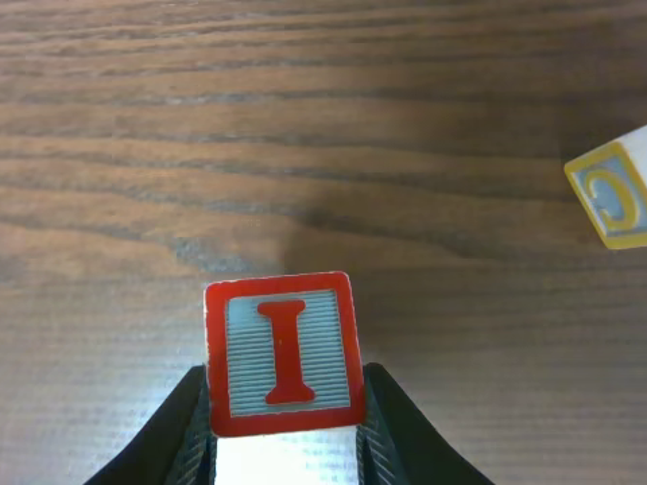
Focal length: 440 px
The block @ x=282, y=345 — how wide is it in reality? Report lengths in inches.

1.2 inches

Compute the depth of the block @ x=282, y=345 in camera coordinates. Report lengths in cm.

8.7 centimeters

